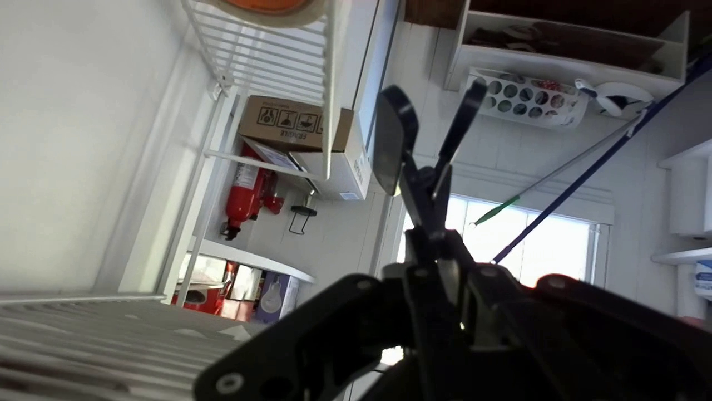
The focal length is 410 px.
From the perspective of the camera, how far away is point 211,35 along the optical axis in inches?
11.94

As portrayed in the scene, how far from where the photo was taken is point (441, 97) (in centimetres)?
164.9

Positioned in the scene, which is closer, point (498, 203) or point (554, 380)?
point (554, 380)

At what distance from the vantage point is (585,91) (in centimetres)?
142.1

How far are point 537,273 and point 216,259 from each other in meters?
1.310

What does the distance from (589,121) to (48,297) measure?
177.3 cm

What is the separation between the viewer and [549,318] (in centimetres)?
9.7

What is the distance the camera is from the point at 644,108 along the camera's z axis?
1.482 meters

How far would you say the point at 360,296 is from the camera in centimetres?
11.2

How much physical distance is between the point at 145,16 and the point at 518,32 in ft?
4.721

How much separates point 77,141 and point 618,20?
179.1 centimetres

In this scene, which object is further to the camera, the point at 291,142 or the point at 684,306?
the point at 684,306

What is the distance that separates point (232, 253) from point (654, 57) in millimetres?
1623

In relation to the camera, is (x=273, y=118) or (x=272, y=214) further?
(x=272, y=214)

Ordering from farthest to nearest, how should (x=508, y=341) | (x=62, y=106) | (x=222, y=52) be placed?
(x=222, y=52)
(x=62, y=106)
(x=508, y=341)

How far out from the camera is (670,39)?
1.446 m

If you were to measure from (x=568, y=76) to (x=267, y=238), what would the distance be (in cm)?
119.9

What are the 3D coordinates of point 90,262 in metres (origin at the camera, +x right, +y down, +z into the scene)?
(-0.163, 0.036, 0.248)

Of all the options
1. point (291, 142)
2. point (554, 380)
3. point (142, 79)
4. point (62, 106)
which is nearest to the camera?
point (554, 380)

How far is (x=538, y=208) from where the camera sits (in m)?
1.532

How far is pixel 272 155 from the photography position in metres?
1.040

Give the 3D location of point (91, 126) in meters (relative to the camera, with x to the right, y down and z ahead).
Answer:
(-0.146, -0.042, 0.223)

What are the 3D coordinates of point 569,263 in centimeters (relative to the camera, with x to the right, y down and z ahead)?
(79.0, 22.8, 153.6)
